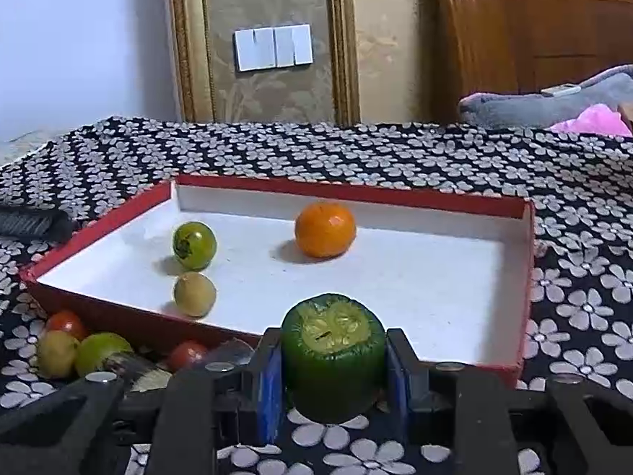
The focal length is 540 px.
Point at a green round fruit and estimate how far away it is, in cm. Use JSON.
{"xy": [195, 244], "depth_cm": 37.6}
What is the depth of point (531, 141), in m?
0.62
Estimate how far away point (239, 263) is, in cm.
39.2
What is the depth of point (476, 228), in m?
0.39
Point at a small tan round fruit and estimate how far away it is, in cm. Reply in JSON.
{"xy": [195, 293], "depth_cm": 32.3}
